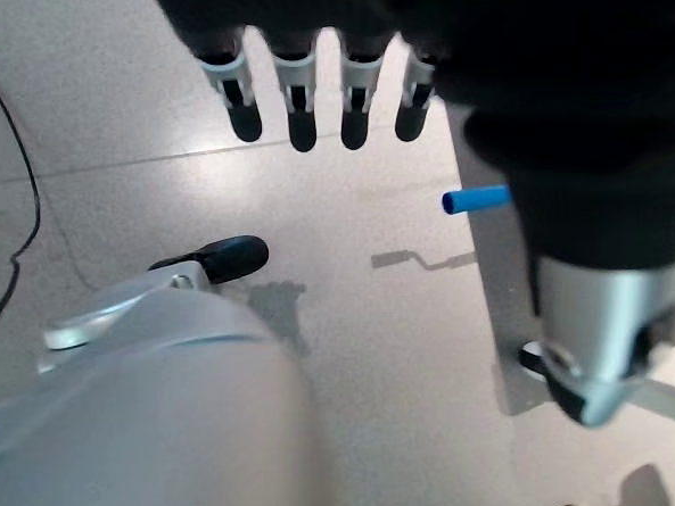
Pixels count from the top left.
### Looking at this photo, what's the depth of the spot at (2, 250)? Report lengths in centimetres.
Roughly 53 centimetres.

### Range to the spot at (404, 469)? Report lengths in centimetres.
Roughly 69 centimetres.

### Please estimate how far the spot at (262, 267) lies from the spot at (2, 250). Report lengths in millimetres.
Roughly 378 millimetres.

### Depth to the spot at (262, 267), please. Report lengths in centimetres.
Roughly 63 centimetres.

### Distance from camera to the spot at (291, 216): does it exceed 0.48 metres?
Yes.

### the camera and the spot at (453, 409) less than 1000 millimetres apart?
Yes.

